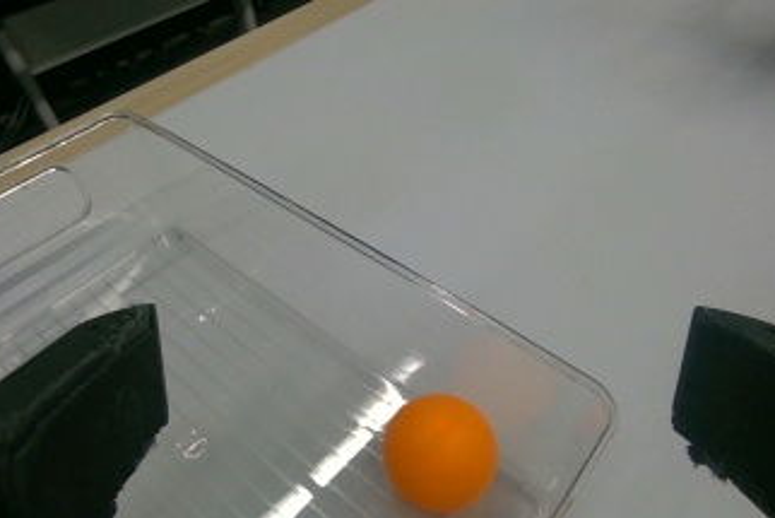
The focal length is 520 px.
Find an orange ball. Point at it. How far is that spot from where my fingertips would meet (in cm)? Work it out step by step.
Where the fingertips would meet: pixel (417, 324), depth ≈ 11.4 cm
Orange ball: pixel (439, 437), depth ≈ 17.7 cm
Forward = object depth − fingertip depth = 17.7 − 11.4 = 6.3 cm
Right of the fingertips ≈ 1.3 cm
Down from the fingertips ≈ 4.2 cm
Total distance = √(forward² + right² + down²) = √(6.3² + 1.3² + 4.2²) = 7.7 cm
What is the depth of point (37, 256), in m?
0.316
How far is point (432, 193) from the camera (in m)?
0.326
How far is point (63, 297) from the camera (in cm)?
29.0
